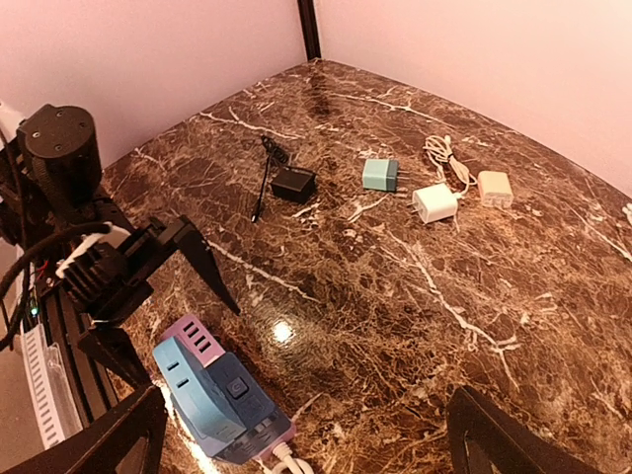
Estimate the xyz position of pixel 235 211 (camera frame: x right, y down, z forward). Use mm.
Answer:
(-98, -36, 457)

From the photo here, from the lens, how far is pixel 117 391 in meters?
0.305

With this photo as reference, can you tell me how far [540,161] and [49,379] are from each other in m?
0.767

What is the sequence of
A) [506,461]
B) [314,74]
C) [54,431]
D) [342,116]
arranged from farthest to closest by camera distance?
1. [314,74]
2. [342,116]
3. [54,431]
4. [506,461]

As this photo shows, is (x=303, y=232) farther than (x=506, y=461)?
Yes

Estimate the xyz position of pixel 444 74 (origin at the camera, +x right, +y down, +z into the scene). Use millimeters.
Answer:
(279, -330, 591)

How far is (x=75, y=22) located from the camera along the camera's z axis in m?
0.447

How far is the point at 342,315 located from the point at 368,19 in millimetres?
658

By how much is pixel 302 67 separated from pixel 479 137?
0.479m

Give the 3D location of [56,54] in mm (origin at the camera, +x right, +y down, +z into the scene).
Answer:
(-477, -350, 457)

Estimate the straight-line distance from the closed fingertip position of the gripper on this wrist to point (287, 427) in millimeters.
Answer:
174

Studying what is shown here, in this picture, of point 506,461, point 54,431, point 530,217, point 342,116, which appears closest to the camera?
point 506,461

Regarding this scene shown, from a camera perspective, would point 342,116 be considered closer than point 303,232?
No

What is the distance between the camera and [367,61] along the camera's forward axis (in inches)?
28.84

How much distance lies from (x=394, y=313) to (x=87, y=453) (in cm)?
30.8

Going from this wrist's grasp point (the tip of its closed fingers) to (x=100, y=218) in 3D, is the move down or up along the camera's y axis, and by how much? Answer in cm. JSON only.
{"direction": "up", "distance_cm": 6.8}

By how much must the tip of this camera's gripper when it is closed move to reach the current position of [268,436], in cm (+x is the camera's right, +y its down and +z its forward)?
(-2.9, 9.4, 12.5)

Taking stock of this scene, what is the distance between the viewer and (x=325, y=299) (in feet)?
1.149

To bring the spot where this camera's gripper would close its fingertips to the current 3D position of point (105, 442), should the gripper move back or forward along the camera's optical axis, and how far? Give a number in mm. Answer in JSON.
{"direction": "back", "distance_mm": 34}

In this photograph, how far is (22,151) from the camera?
17.8 cm

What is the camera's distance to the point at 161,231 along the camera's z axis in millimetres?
240

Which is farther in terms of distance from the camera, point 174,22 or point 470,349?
point 174,22

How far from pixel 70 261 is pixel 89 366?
253 millimetres

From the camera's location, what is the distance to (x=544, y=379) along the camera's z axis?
25.1 cm

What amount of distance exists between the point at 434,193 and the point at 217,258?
0.913 ft

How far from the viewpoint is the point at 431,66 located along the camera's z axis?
605 millimetres

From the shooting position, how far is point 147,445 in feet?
0.261
